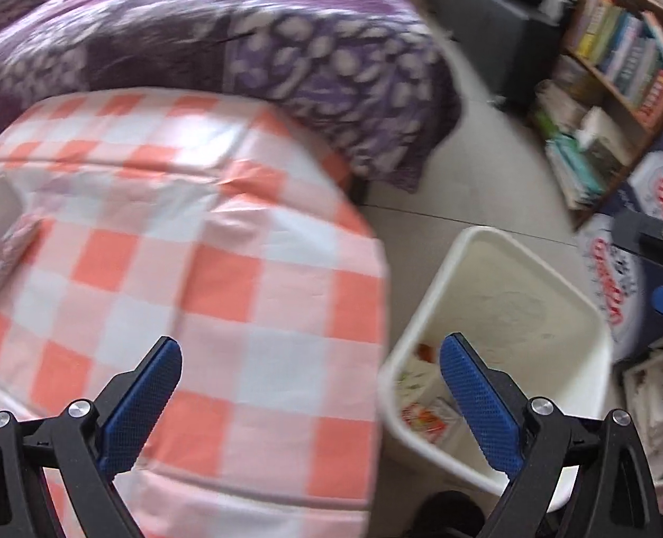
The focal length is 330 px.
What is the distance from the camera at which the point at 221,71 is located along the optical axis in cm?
36.0

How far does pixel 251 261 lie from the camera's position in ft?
0.809

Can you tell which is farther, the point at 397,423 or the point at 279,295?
the point at 279,295

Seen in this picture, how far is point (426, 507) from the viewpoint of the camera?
0.371 m

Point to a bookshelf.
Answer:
(635, 22)

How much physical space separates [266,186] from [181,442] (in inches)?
9.00

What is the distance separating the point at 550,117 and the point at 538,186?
27.1 cm

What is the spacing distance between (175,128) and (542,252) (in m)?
0.765

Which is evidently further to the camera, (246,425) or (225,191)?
(225,191)

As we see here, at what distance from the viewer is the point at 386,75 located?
0.354 metres

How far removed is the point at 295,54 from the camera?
0.350 m

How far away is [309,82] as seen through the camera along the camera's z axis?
0.370m

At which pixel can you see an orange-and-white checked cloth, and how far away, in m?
[212,244], 0.244 m

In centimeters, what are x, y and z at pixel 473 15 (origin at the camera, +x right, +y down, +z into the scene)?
(62.3, -104.6, 96.3)

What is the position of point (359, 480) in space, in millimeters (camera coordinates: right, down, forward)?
(20, 137, 179)

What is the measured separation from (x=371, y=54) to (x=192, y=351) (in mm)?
388

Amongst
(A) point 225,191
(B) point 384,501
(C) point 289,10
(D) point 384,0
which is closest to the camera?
(A) point 225,191

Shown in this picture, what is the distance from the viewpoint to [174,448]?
172 millimetres

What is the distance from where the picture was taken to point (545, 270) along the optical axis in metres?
0.285

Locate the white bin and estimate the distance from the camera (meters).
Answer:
(503,281), 0.327 meters
